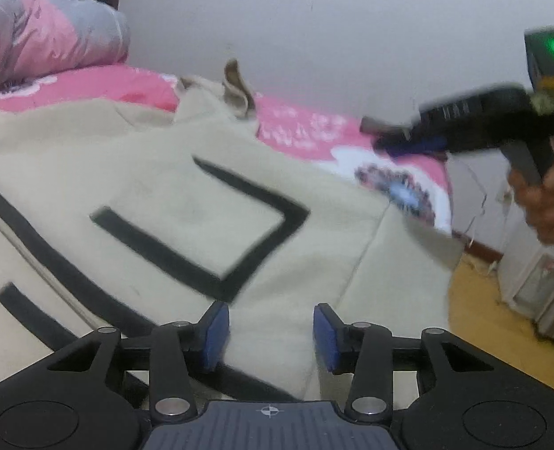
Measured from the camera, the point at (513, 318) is 100.2 cm away.
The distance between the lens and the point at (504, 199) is 109.0 cm.
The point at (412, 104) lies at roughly 114.2 cm from the camera.
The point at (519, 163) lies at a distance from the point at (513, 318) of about 115.3 cm.
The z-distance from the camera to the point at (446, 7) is 90.0 cm.
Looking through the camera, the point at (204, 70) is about 146.7 cm away.
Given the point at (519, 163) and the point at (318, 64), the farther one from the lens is the point at (318, 64).
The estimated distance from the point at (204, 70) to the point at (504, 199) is 145.3 cm.
